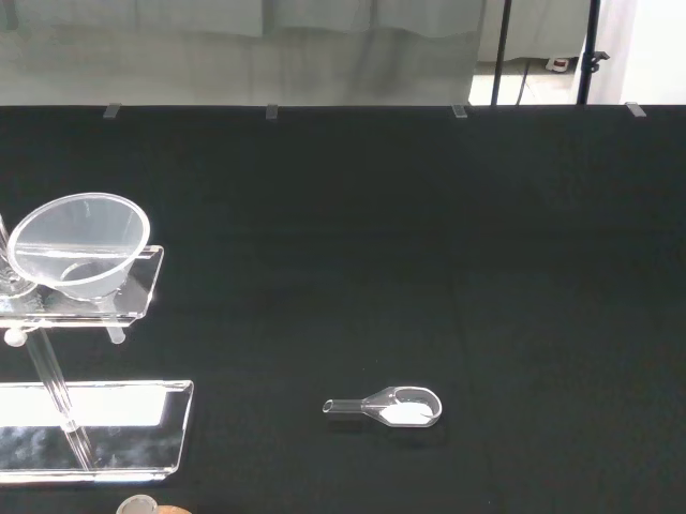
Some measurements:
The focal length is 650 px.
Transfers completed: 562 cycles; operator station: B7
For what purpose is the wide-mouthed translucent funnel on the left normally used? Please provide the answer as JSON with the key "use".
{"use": "guiding liquids or powders into narrow openings"}
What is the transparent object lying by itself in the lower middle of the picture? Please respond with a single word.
Scoop
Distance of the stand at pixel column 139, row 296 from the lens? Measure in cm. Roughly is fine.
45 centimetres
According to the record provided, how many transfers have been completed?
562 cycles
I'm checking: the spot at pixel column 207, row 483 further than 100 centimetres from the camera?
No
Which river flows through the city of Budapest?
The Danube
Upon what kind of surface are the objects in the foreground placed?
A plain black covering
